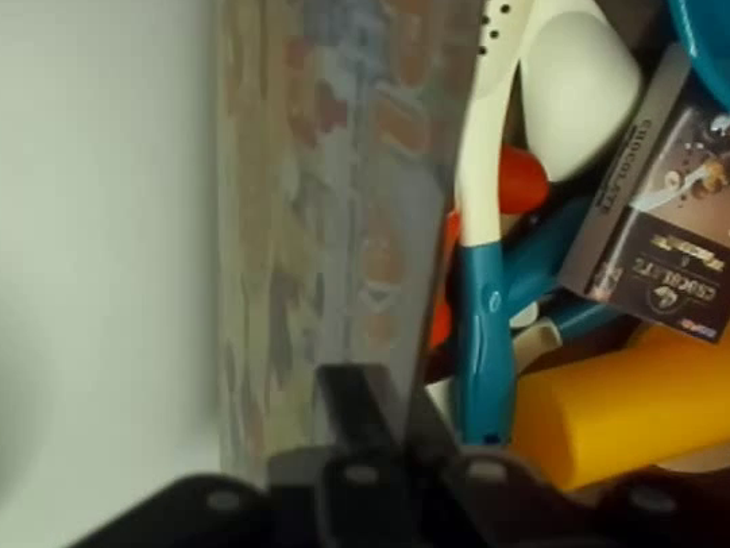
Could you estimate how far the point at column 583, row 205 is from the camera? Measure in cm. 31.7 centimetres.
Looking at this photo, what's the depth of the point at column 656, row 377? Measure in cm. 32.2 centimetres.
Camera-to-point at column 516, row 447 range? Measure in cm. 32.4 centimetres.
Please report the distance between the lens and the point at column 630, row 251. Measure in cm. 30.9 centimetres.
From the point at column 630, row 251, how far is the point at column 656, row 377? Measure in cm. 4.2 centimetres.
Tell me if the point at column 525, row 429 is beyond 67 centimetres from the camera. Nope.
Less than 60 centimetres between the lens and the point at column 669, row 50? Yep.
